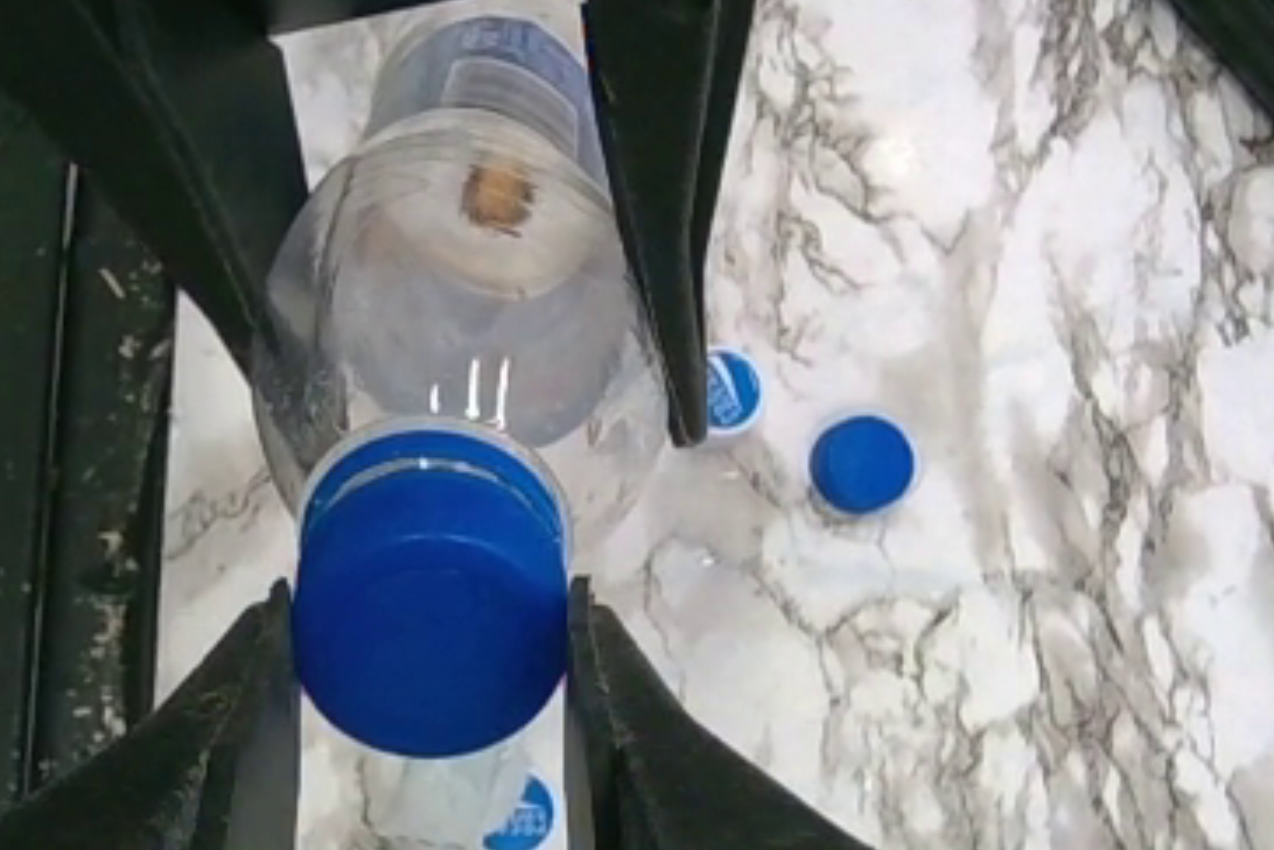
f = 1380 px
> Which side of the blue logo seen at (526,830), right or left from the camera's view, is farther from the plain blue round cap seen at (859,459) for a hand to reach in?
left
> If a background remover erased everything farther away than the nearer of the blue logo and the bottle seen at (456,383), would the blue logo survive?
no
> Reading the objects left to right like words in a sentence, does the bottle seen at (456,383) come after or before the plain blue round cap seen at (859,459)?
before
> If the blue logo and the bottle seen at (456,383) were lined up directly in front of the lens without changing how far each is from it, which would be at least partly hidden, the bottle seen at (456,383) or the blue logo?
the blue logo
